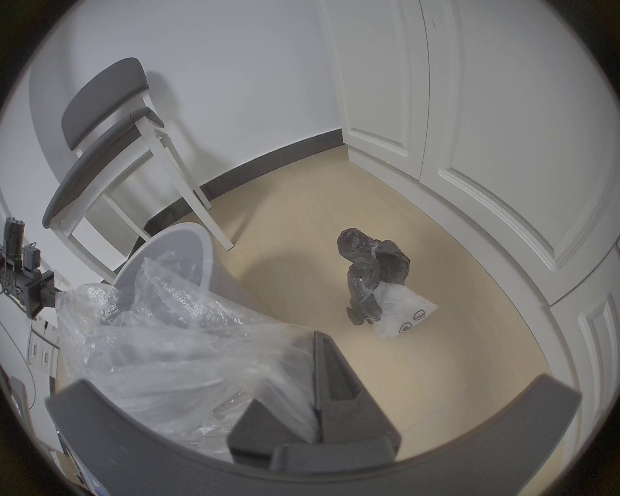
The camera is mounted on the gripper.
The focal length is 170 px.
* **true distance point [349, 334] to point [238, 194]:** 72.7 cm
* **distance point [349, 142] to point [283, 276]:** 56.1 cm
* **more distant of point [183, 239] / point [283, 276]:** point [283, 276]
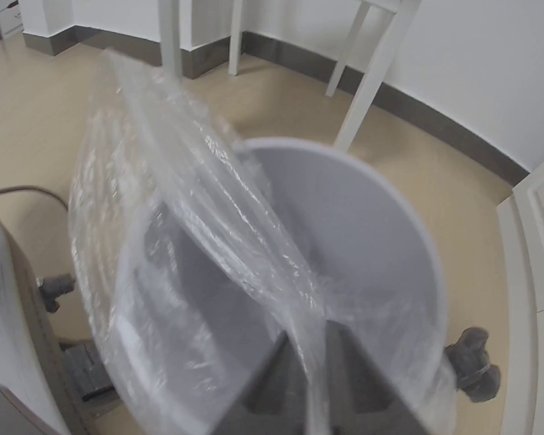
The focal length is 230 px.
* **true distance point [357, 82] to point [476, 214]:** 58.1 cm
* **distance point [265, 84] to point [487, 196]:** 83.3 cm
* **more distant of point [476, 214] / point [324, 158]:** point [476, 214]
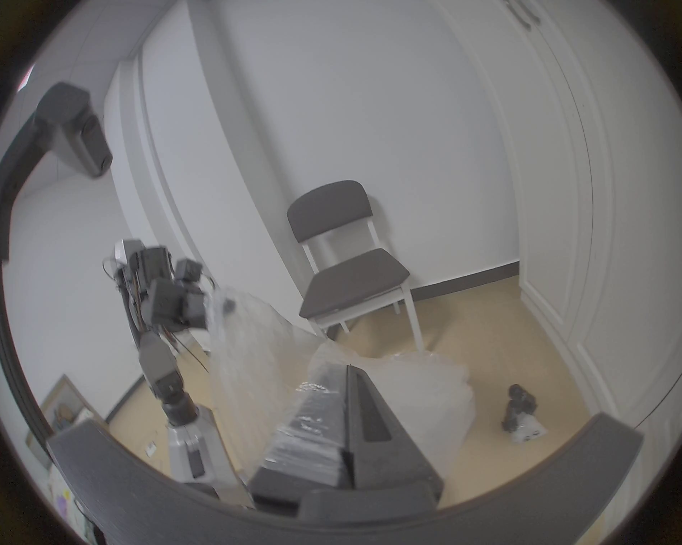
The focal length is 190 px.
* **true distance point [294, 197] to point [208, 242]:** 57.6 cm
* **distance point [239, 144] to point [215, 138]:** 11.9 cm
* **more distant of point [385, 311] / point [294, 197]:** point [385, 311]
